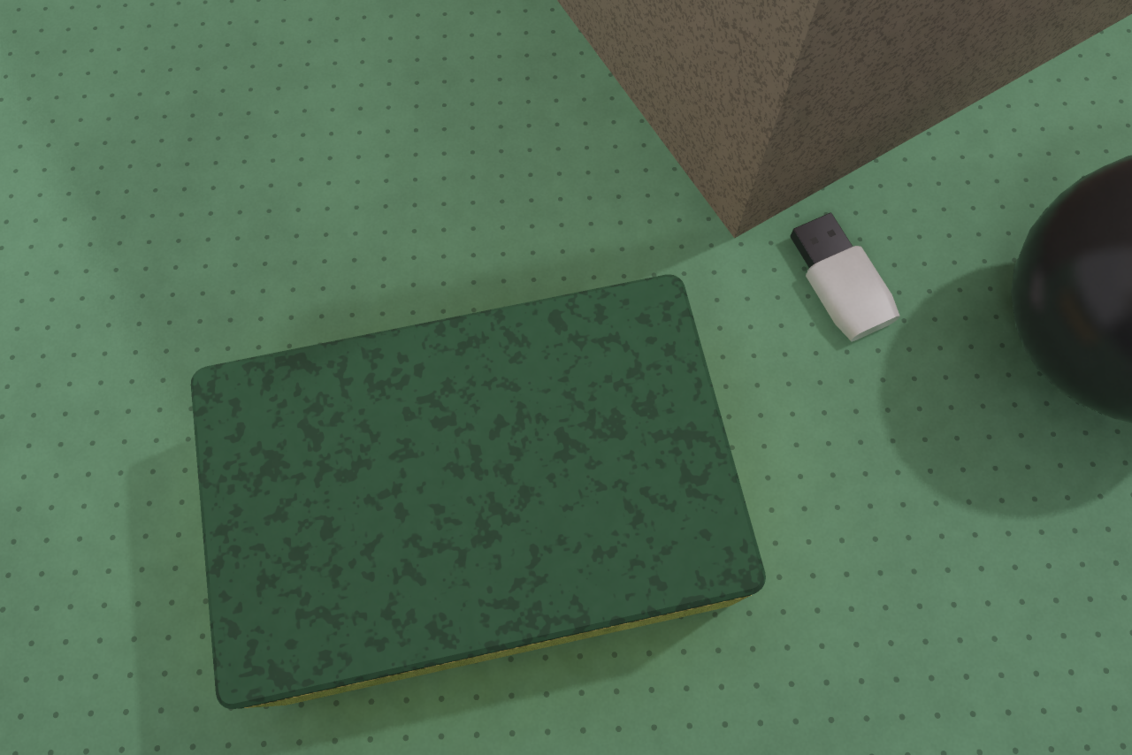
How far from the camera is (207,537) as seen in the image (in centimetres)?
18.8

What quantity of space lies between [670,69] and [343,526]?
0.139 m

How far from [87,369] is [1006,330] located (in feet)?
0.803

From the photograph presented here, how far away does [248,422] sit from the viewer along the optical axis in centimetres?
19.6

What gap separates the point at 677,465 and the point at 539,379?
0.036 metres

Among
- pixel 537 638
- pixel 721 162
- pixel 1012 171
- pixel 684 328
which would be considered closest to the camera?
pixel 537 638

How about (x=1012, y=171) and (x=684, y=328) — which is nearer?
(x=684, y=328)

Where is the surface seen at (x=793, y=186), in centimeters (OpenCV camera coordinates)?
(6.1, -5.1, 23.9)

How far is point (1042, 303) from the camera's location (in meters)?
0.203

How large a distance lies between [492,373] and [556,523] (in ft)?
0.119

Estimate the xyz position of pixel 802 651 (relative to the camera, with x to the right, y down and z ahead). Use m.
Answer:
(0.056, 0.065, 0.213)

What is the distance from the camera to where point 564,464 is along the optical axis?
19.2 cm

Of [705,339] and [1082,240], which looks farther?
[705,339]

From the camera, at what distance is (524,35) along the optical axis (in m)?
0.272

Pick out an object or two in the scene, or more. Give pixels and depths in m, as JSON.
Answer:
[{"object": "sponge", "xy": [464, 492], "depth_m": 0.191}]

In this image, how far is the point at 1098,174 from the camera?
0.665 ft

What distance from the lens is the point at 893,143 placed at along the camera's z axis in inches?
10.00

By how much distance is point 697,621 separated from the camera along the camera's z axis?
21.6 centimetres
